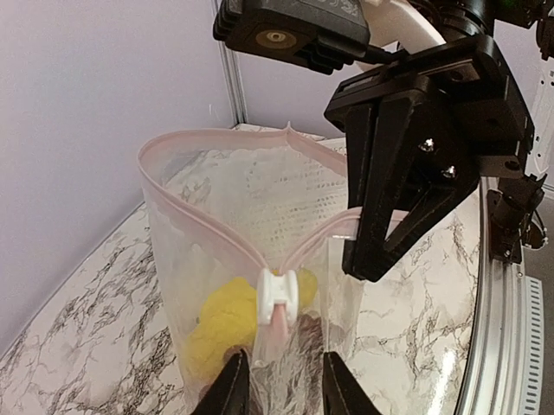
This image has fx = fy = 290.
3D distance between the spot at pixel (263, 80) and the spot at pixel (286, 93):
8 cm
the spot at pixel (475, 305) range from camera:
37 cm
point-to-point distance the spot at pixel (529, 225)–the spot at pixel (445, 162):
57 cm
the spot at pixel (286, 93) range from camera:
79 cm
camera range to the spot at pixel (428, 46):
10 cm
